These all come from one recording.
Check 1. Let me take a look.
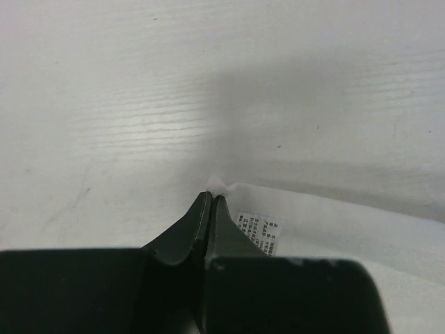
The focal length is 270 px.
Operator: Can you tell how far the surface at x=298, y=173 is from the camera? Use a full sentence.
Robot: Relative to the camera, the surface at x=298, y=173 sits at a depth of 17.9 cm.
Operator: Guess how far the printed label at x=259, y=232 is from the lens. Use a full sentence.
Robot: The photo places the printed label at x=259, y=232 at a depth of 18.3 cm.
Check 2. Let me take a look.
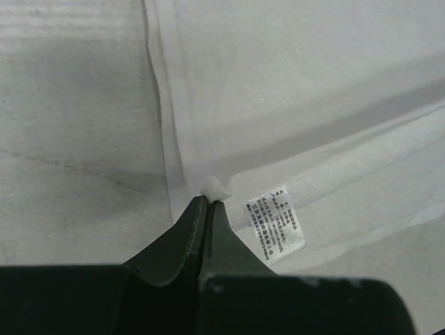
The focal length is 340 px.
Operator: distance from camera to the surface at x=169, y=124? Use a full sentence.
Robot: The surface at x=169, y=124 sits 17.9 cm from the camera.
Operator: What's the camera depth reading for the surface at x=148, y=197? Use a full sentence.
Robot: The surface at x=148, y=197 lies at roughly 18.7 cm from the camera.
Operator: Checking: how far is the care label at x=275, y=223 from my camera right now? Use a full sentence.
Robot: The z-distance from the camera to the care label at x=275, y=223 is 23.4 cm.
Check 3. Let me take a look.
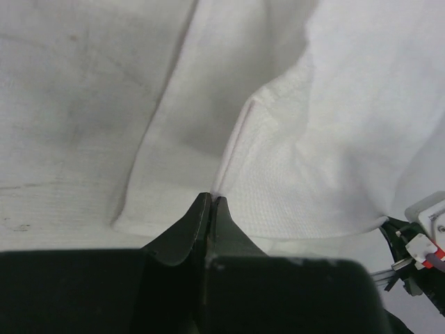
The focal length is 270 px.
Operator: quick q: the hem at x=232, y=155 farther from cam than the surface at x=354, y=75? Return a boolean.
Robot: False
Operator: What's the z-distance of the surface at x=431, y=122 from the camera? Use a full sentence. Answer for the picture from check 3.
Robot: The surface at x=431, y=122 lies at roughly 42.4 cm from the camera.
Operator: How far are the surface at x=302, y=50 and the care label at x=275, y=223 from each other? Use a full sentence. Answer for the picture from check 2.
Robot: The surface at x=302, y=50 and the care label at x=275, y=223 are 11.4 cm apart.
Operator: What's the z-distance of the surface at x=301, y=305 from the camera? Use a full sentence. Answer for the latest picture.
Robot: The z-distance from the camera to the surface at x=301, y=305 is 2.9 cm.
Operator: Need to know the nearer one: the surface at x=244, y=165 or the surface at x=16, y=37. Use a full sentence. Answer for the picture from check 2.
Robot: Between the surface at x=244, y=165 and the surface at x=16, y=37, the one closer to the camera is the surface at x=16, y=37.
